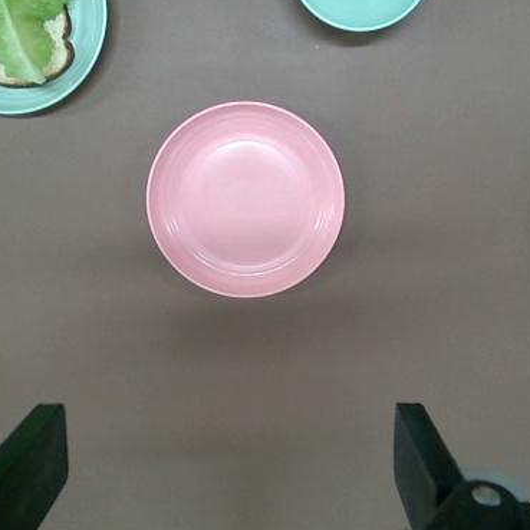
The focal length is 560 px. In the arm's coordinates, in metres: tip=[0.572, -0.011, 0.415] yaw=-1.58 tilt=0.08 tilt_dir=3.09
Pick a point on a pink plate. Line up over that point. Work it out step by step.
Pink plate: pixel (244, 181)
Where the gripper would land: (258, 198)
Gap right in the image ≈ -0.013 m
Gap up in the image ≈ 0.017 m
Image right, in the arm's axes = (cos(yaw), sin(yaw)) = (cos(-1.58), sin(-1.58)) = (-0.009, -1.000)
Image up, in the arm's axes = (-sin(yaw), cos(yaw)) = (1.000, -0.009)
Move = gap right * image right + gap up * image up = -0.013 * (-0.009, -1.000) + 0.017 * (1.000, -0.009) = (0.017, 0.013) m
Goal = tip + move = (0.572, -0.011) + (0.017, 0.013) = (0.589, 0.002) m
Length of the move = sqrt(0.017^2 + 0.013^2) = 0.021 m
Lined up before moving (within 0.02 m)? 0.021 >= 0.02, so no
